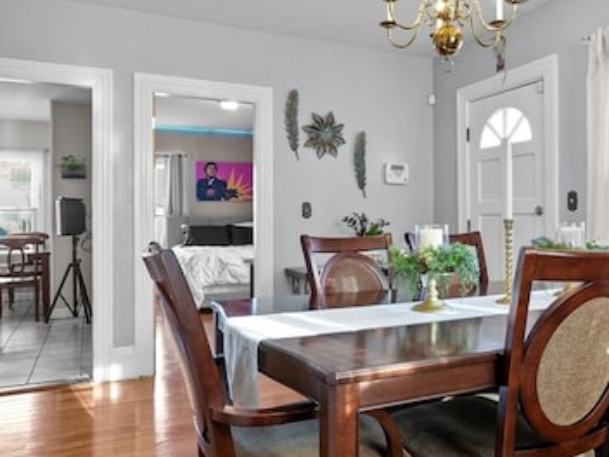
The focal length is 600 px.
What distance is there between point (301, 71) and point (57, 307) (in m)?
4.14

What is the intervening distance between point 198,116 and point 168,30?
4.20 meters

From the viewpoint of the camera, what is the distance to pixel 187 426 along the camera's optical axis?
3.22 m

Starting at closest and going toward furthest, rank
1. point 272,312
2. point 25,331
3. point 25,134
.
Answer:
1. point 272,312
2. point 25,331
3. point 25,134

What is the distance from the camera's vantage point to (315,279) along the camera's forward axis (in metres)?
2.68

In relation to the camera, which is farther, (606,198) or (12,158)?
(12,158)

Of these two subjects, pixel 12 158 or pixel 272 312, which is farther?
pixel 12 158

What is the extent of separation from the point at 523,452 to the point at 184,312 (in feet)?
2.91

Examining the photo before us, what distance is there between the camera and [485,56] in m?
4.57

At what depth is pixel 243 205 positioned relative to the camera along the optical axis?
9900 millimetres

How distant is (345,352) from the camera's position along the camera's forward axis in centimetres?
145

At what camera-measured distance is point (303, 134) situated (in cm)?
478

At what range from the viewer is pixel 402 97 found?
5.14 m

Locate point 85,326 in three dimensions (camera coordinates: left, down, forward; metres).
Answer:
(2.24, 1.02, 6.42)

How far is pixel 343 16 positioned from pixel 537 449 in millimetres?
3532

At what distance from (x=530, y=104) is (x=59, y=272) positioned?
5.37 metres

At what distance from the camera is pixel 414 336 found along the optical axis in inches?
63.9

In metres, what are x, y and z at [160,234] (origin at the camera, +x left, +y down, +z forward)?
(2.20, 0.11, 9.57)

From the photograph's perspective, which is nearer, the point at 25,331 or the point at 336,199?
the point at 336,199

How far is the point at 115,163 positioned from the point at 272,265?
1324 mm

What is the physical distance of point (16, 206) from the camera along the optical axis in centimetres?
885

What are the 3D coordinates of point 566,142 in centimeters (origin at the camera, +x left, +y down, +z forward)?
(-170, -55, 379)

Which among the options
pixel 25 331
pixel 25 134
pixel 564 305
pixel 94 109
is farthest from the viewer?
pixel 25 134
